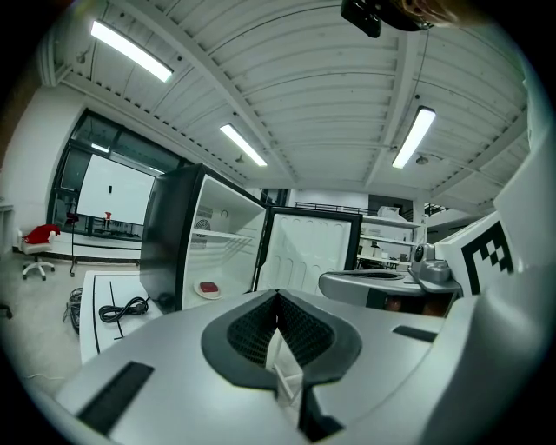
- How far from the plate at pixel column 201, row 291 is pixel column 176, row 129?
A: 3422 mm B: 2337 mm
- A
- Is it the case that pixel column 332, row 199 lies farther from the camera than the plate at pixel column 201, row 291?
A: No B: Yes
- B
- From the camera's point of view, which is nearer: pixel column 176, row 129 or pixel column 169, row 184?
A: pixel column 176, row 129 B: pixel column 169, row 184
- B
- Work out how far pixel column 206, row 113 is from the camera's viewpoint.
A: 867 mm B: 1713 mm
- B
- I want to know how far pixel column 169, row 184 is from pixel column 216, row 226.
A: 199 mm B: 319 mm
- B
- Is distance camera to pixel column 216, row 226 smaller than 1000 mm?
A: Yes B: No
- A
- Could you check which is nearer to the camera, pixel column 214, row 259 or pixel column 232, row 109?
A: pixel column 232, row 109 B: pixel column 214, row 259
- B
